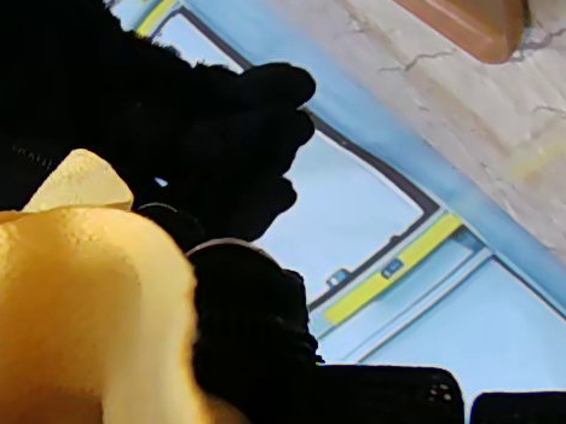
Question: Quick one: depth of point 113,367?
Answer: Looks like 75 mm.

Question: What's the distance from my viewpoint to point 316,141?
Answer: Roughly 688 mm.

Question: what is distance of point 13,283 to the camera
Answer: 75 mm or so.

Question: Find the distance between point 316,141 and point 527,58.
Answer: Estimated: 343 mm.

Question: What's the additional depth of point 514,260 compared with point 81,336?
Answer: Around 463 mm, I think.

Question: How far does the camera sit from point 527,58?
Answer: Maybe 358 mm.

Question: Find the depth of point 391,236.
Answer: It's 595 mm away.

